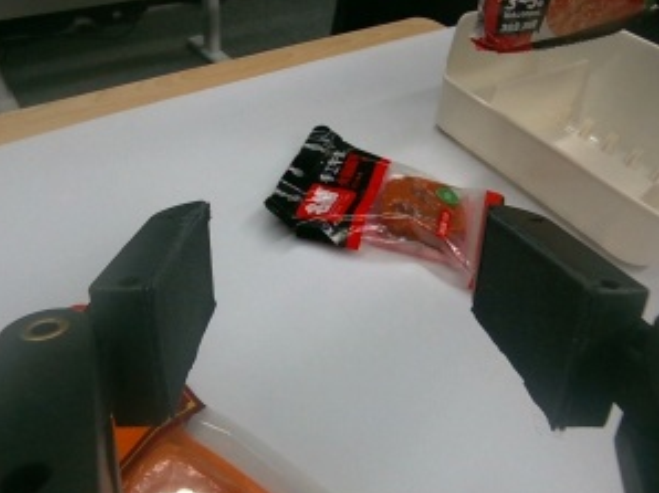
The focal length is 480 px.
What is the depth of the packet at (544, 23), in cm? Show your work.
Real span ≈ 10.6 cm
Opposite edges: (478, 23), (624, 23)
Span in pixels = 624 - 478 = 146 px
Distance from the camera = focal length · real span / span in pixels = 480 · 10.6 / 146 = 34.8 cm
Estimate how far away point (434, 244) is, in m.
0.306
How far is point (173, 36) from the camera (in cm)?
198.9
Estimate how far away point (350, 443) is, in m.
0.229
